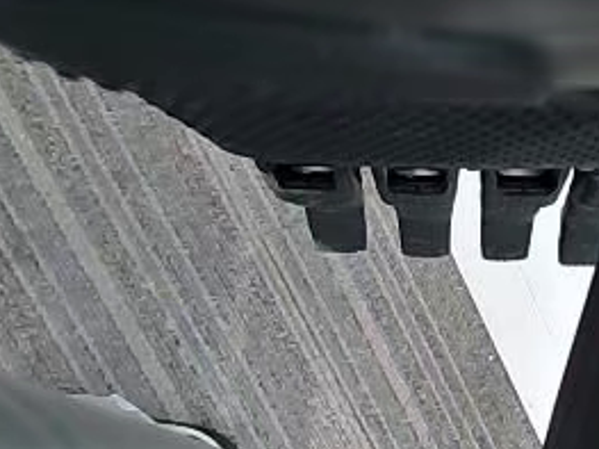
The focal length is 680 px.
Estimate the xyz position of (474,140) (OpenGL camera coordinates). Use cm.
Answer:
(2.0, 1.0, -8.0)

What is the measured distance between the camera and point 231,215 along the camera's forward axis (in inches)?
22.62

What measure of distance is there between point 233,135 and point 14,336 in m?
0.483

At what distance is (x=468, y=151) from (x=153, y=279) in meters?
0.488

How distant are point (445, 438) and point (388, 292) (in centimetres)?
13.7

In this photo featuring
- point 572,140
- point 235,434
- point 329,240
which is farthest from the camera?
point 235,434

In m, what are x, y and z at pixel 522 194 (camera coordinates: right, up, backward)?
(0.035, 0.006, -0.106)

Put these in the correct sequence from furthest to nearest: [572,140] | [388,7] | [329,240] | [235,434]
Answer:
[235,434]
[329,240]
[572,140]
[388,7]

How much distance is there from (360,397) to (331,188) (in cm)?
45.7

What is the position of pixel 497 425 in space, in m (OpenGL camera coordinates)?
(0.173, -0.176, -0.573)

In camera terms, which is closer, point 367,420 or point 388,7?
point 388,7

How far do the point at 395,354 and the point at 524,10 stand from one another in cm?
54.1

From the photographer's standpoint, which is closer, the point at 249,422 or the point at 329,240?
the point at 329,240

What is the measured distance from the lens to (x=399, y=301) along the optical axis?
22.96 inches

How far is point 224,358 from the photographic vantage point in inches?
21.40

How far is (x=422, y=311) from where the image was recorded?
0.585 meters

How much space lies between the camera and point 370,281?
58.1cm

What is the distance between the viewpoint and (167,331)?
1.781ft

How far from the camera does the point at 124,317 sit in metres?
0.540

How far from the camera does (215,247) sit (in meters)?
0.566

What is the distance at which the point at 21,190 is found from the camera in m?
0.554

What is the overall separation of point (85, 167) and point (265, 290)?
15.0 cm
